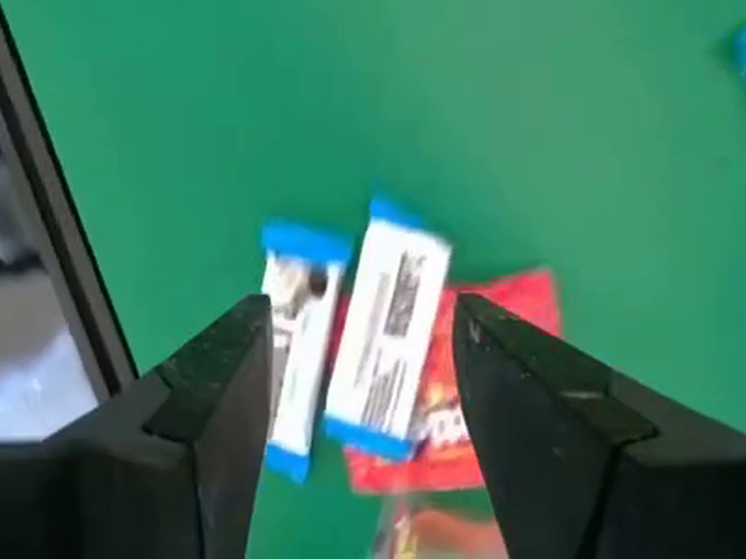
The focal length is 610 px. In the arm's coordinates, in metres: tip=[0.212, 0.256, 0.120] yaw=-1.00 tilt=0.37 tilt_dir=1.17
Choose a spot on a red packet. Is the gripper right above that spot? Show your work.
Red packet: pixel (442, 468)
Where the gripper would land: (402, 256)
Error right in the image ≈ 0.015 m
Error up in the image ≈ -0.078 m
Image right, in the arm's axes = (cos(yaw), sin(yaw)) = (cos(-1.00), sin(-1.00)) = (0.540, -0.841)
Image up, in the arm's axes = (-sin(yaw), cos(yaw)) = (0.841, 0.540)
Move = error right * image right + error up * image up = 0.015 * (0.540, -0.841) + (-0.078) * (0.841, 0.540) = (-0.057, -0.055) m
Target = tip + move = (0.212, 0.256) + (-0.057, -0.055) = (0.155, 0.201) m
Length of the move = sqrt((-0.057)^2 + (-0.055)^2) = 0.079 m
Lined up (within 0.02 m)? 0.079 >= 0.02, so no
